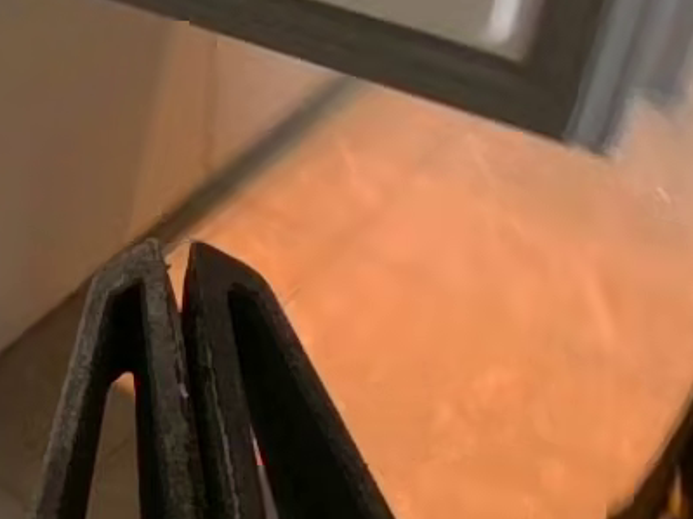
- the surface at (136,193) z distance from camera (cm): 139.0
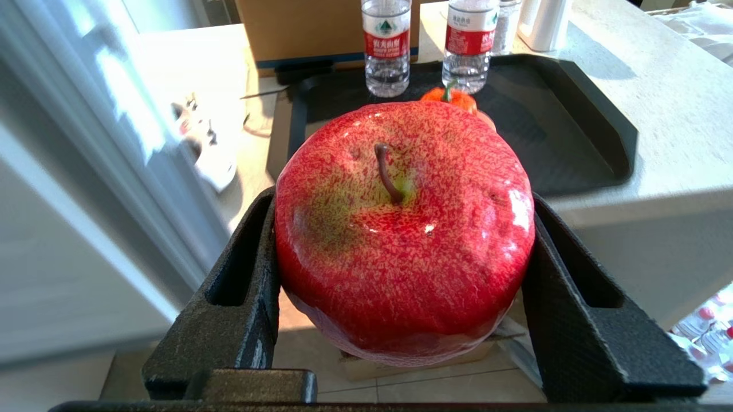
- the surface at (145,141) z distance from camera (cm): 25.5
